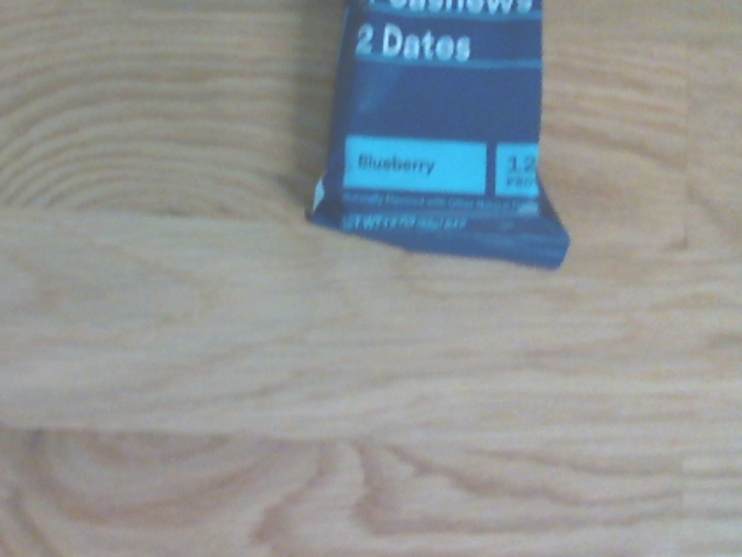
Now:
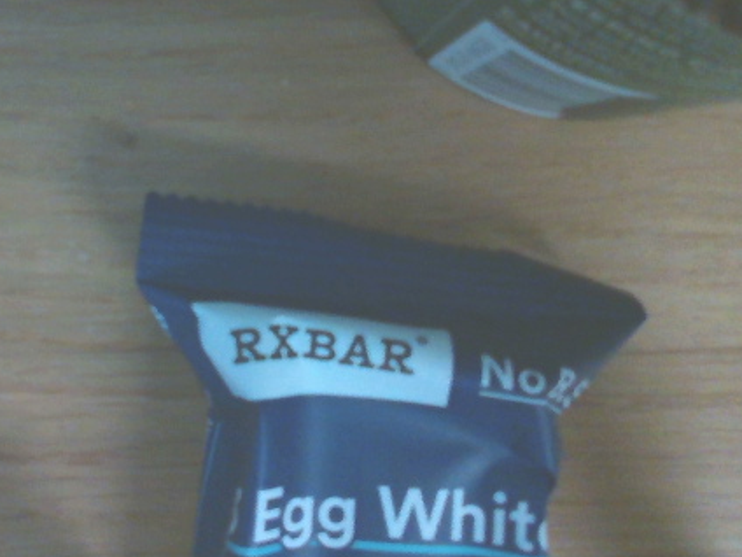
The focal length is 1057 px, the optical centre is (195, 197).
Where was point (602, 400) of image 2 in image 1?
out of view
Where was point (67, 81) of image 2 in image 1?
out of view
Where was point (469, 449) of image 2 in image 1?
out of view
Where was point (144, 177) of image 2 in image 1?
out of view
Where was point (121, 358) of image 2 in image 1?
out of view
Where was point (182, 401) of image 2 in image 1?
out of view
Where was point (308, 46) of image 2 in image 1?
out of view
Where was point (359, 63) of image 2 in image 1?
out of view
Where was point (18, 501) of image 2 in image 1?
out of view
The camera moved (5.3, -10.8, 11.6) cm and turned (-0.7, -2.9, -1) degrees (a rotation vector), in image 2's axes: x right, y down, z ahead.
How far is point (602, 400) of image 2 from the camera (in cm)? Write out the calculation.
In image 1: out of view, so can't triangulate
Depth ~ 14.7 cm
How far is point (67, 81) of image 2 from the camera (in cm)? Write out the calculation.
In image 1: out of view, so can't triangulate
Depth ~ 14.5 cm
